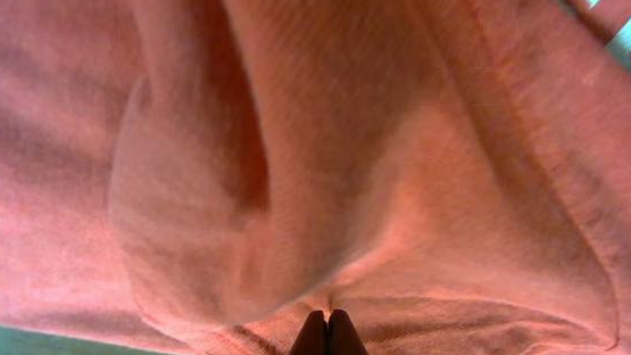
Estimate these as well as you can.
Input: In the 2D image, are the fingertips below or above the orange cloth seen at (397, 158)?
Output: Below.
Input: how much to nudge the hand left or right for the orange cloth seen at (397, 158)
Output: Right: 1.4 cm.
